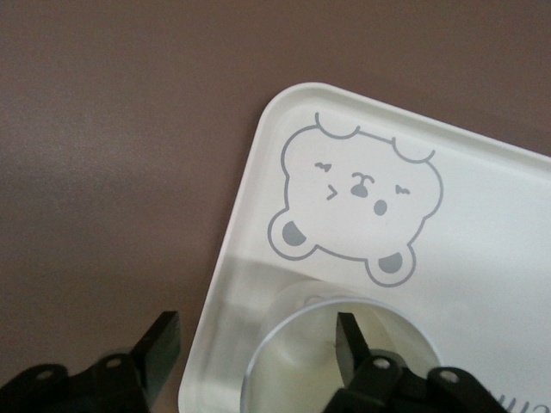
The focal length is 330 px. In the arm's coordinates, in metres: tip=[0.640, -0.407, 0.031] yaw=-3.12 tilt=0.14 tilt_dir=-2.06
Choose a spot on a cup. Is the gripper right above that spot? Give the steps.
Cup: pixel (301, 362)
Where the gripper would land: (257, 336)
Gap right in the picture ≈ 0.025 m
Gap up in the picture ≈ -0.027 m
Picture right, in the arm's axes = (cos(yaw), sin(yaw)) = (cos(-3.12), sin(-3.12)) = (-1.000, -0.022)
Picture up, in the arm's axes = (-sin(yaw), cos(yaw)) = (0.022, -1.000)
Move = gap right * picture right + gap up * picture up = 0.025 * (-1.000, -0.022) + (-0.027) * (0.022, -1.000) = (-0.026, 0.026) m
Target = tip + move = (0.640, -0.407) + (-0.026, 0.026) = (0.614, -0.381) m
Distance to move = sqrt((-0.026)^2 + 0.026^2) = 0.037 m
Lined up (within 0.02 m)? 0.037 >= 0.02, so no
